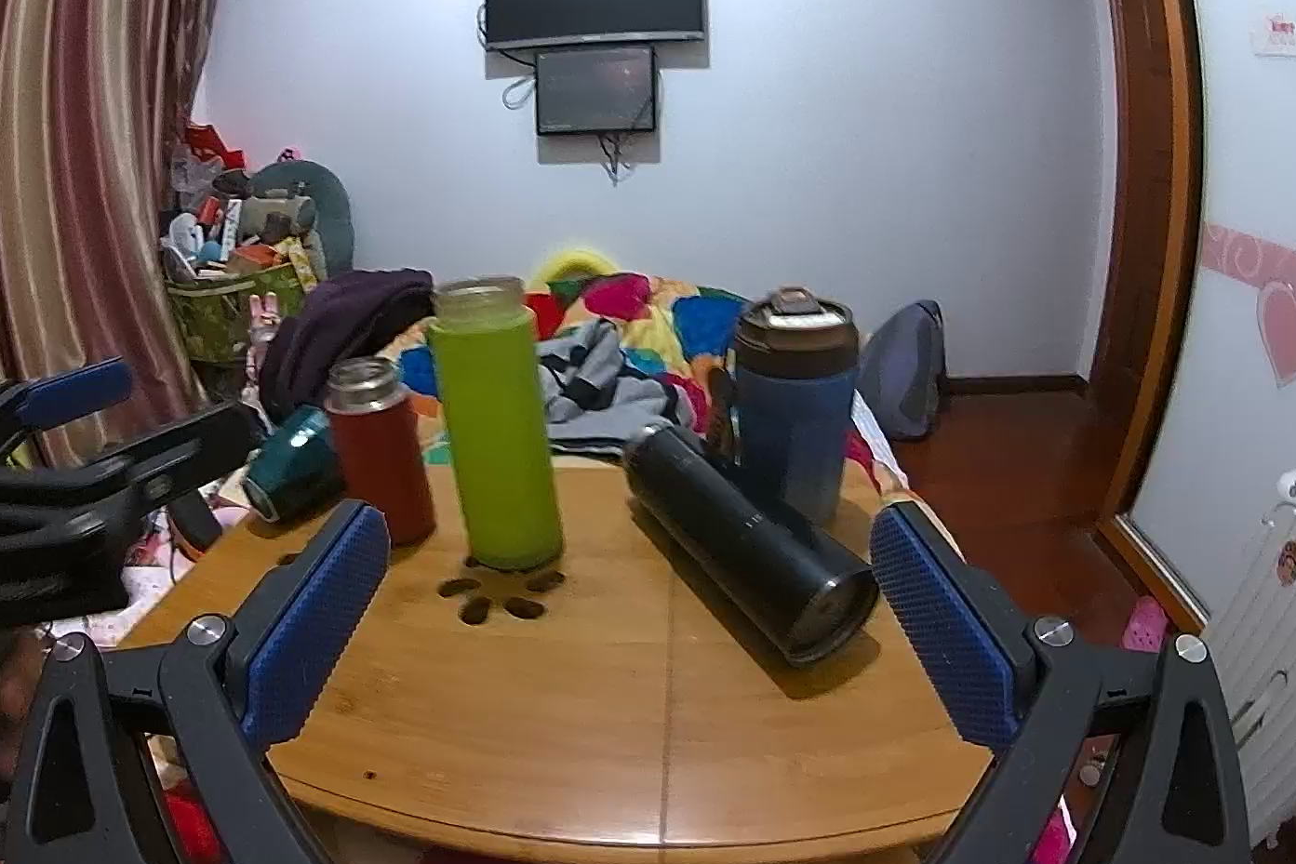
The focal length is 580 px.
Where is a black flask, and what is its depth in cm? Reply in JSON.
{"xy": [750, 540], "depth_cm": 28.6}
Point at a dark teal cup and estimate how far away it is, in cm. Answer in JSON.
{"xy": [294, 466], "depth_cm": 39.7}
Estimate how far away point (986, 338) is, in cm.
199.0
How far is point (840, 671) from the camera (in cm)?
25.4
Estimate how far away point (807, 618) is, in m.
0.24
